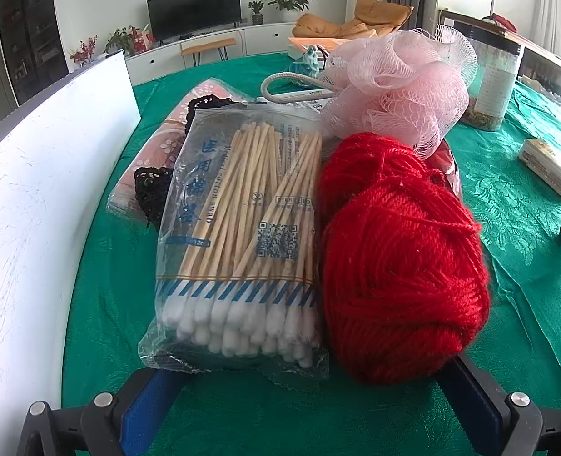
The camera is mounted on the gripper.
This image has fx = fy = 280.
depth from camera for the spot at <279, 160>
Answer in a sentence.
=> It's about 11.6 centimetres away.
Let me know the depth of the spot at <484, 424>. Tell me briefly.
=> 4.9 centimetres, roughly.
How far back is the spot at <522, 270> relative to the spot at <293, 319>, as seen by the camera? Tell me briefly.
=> 3.8 centimetres.
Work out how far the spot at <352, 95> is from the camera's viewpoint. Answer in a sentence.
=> I'd estimate 13.4 centimetres.
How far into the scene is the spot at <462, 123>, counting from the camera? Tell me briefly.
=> Roughly 25.1 centimetres.
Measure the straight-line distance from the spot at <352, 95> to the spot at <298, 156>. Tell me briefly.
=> About 5.2 centimetres, straight-line.
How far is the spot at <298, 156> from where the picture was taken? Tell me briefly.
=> About 11.8 centimetres from the camera.
